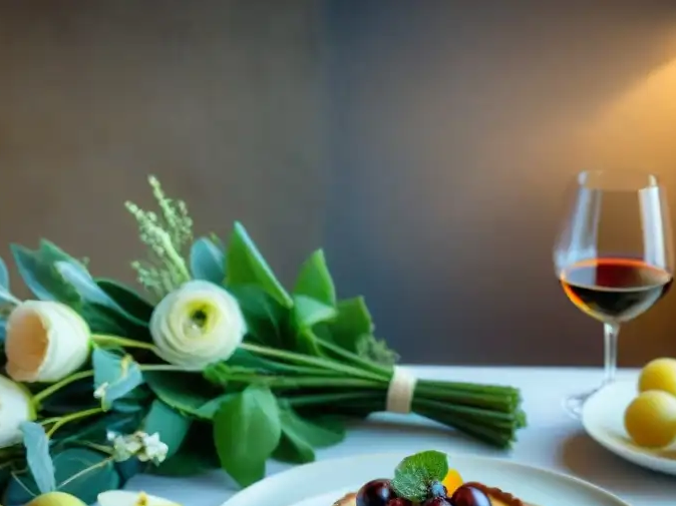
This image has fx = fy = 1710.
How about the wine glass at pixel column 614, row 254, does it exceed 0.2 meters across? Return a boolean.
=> False
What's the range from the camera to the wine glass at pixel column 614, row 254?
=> Roughly 1.25 meters.
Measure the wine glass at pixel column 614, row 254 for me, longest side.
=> around 0.18 meters
